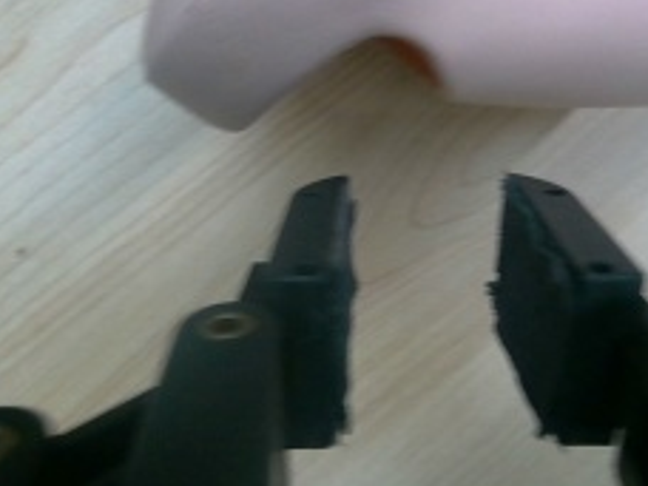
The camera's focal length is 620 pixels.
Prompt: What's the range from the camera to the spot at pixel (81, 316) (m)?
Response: 0.211 meters.

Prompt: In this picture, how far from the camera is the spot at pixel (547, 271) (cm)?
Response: Maybe 8.5 centimeters.

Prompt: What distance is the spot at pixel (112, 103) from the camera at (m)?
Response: Looks like 0.209 meters.

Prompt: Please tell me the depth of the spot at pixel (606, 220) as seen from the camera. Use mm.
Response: It's about 197 millimeters away.

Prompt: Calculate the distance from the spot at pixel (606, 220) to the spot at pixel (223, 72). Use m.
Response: Close to 0.136 meters.

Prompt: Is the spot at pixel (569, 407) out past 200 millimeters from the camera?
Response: No

